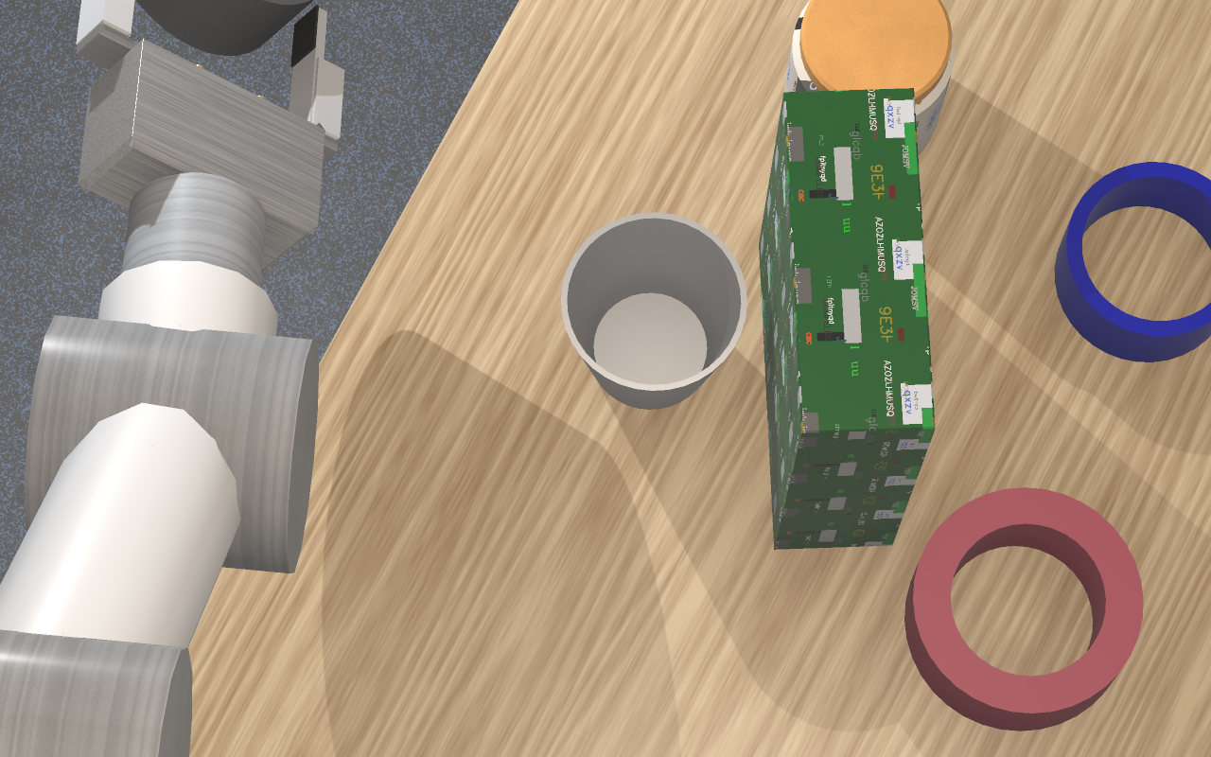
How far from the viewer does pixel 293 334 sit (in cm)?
281.5

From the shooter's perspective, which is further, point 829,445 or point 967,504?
point 967,504

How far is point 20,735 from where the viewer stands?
1.385 metres

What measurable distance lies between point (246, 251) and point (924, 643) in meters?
0.405

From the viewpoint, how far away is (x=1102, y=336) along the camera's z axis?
75.78 inches

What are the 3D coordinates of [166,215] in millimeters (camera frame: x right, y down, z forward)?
(-193, -72, 1674)

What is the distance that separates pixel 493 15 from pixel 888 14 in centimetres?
103.5

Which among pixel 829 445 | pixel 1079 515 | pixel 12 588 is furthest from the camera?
pixel 1079 515

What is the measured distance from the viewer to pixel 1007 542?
6.258 ft

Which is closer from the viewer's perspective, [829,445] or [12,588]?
[12,588]

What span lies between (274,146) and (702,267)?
265mm

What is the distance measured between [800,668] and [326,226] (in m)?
1.021

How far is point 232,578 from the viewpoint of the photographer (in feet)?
6.258

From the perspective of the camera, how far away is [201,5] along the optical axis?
1772 mm

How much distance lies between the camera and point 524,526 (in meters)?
1.916

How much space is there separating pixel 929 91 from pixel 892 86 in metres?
0.021

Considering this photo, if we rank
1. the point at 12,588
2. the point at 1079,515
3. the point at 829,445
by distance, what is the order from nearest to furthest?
the point at 12,588 → the point at 829,445 → the point at 1079,515

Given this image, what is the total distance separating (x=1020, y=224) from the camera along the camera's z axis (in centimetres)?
196.2

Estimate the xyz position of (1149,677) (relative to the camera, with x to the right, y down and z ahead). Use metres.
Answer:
(0.271, 0.149, 1.899)

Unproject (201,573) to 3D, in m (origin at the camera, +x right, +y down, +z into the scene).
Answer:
(-0.163, 0.079, 1.535)

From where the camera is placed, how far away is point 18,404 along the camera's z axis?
279.9cm

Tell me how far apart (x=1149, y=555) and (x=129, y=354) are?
0.577m
